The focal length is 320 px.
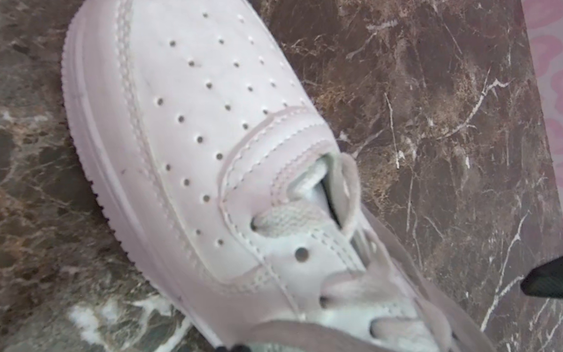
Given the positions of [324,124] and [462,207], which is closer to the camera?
[324,124]

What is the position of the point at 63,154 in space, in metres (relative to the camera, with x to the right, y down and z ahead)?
(-0.083, -0.008, 0.113)

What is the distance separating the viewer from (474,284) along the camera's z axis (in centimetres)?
34.8

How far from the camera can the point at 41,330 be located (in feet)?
0.339

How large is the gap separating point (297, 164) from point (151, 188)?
0.043m

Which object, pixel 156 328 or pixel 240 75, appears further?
pixel 156 328

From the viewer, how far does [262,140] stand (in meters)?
0.094

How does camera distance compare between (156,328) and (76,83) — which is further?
(156,328)

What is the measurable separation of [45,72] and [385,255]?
136mm

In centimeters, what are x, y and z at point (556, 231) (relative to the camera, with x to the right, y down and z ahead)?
(40.4, 7.8, 55.9)

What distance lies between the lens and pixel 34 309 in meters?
0.103

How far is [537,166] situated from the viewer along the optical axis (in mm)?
523

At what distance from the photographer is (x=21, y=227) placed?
0.334 ft

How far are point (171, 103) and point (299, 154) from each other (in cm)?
4.0

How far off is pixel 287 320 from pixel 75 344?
0.273 ft

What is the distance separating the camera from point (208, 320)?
0.104 meters

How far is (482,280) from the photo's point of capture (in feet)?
1.185

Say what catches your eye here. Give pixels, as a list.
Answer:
- flat lace strand (356, 351)
